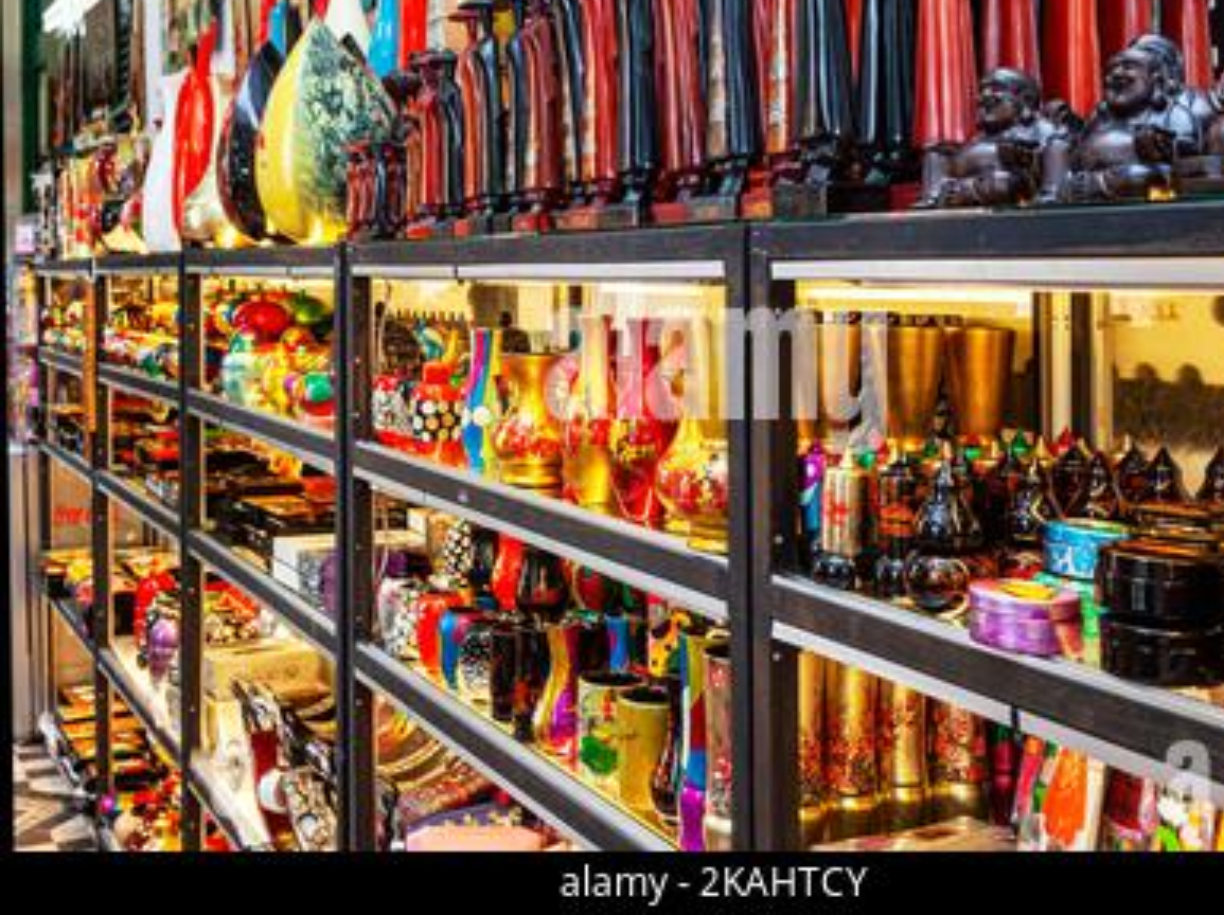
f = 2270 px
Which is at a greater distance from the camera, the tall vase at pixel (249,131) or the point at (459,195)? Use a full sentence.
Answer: Comparing how far the tall vase at pixel (249,131) and the point at (459,195) are from the camera, the farther is the tall vase at pixel (249,131).
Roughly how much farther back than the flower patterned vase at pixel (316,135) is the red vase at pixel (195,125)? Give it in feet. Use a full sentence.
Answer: Compared with the flower patterned vase at pixel (316,135), the red vase at pixel (195,125) is farther from the lens by 2.2 feet.
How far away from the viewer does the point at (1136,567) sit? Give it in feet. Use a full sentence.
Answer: The distance between the lens and the point at (1136,567) is 6.6 feet.
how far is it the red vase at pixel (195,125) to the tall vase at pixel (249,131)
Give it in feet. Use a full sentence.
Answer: The segment joining the red vase at pixel (195,125) and the tall vase at pixel (249,131) has a length of 1.3 feet.
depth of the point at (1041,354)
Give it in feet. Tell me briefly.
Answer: The point at (1041,354) is at a depth of 8.0 feet.
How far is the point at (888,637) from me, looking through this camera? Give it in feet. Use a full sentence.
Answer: In this image, the depth of the point at (888,637) is roughly 7.1 feet.
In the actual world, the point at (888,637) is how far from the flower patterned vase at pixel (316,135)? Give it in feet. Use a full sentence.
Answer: The straight-line distance between the point at (888,637) and the flower patterned vase at pixel (316,135) is 5.0 feet.
